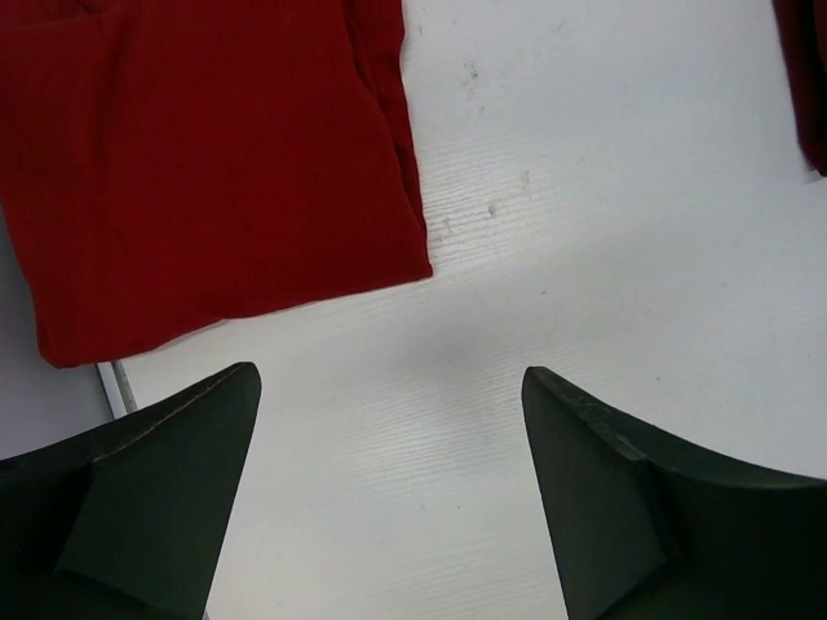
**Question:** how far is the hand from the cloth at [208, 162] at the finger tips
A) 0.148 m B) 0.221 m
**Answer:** B)

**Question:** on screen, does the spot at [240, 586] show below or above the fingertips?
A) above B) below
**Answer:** B)

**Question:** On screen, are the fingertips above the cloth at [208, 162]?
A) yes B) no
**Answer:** B)

